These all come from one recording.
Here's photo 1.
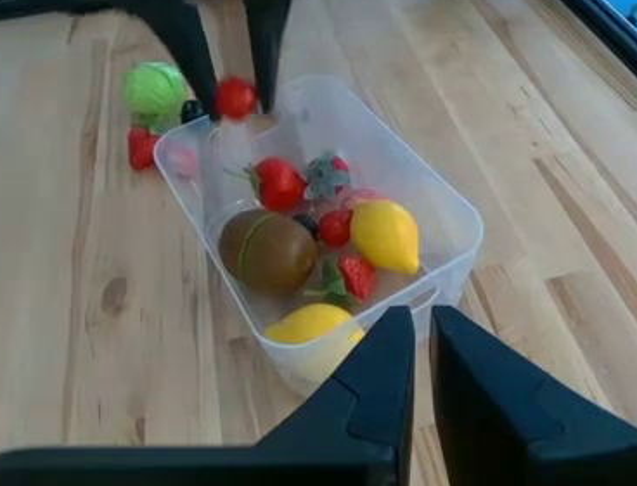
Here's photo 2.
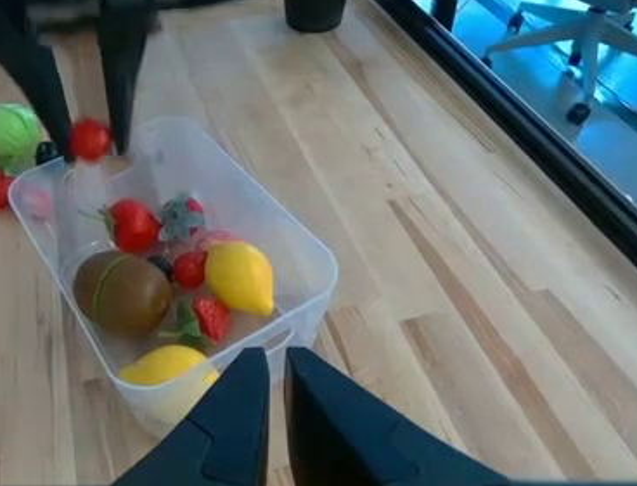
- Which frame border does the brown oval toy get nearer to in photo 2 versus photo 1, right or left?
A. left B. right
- A
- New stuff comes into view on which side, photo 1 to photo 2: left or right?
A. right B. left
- A
